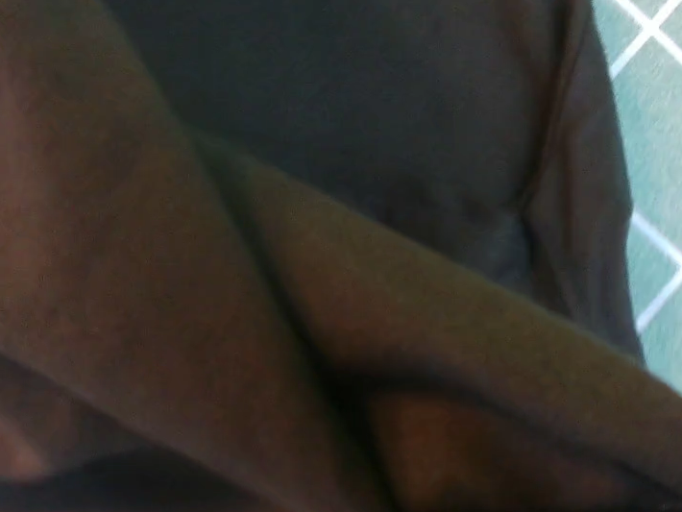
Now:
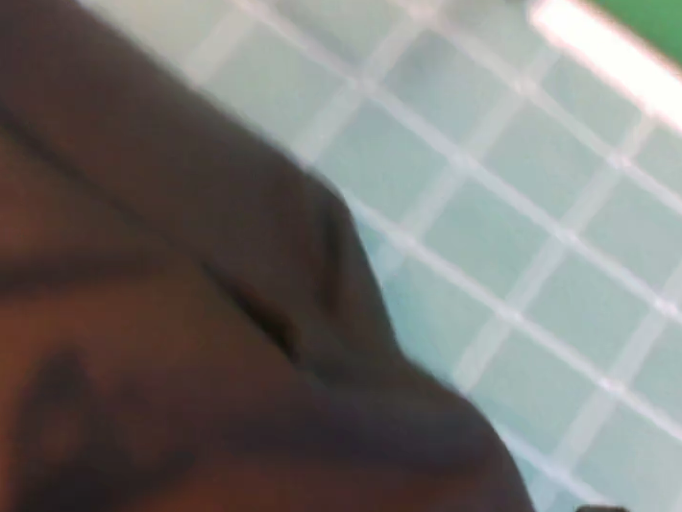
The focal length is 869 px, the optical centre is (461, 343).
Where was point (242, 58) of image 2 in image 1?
out of view
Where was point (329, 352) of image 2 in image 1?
[545, 165]
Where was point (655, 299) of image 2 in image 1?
out of view
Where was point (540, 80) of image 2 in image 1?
out of view
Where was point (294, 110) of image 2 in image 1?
out of view
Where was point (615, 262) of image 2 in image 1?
out of view
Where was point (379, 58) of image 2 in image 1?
out of view
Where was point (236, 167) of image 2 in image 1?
out of view
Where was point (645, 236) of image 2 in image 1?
out of view
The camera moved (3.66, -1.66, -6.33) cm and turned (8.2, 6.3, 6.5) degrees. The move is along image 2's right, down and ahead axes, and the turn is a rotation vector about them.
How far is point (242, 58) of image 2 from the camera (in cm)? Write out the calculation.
In image 1: out of view, so can't triangulate
Depth ≈ 31.1 cm
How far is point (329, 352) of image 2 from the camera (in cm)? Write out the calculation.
In image 1: (545, 165)
Lens distortion: small
Without the rotation = (545, 165) rotated by (-8.2, -6.3, -6.5) degrees = (435, 289)
Parallax in x = 435 - 329 = 106 px
Pixels from centre = 435 - 461 = -26 px
Depth = (focal length × move right - pixels from centre × move ahead) / parallax = (869 × 3.66 - (-26) × (-6.33)) / 106 = (3180.54 - 164.58) / 106 = 3015.96 / 106 = 28.5 cm
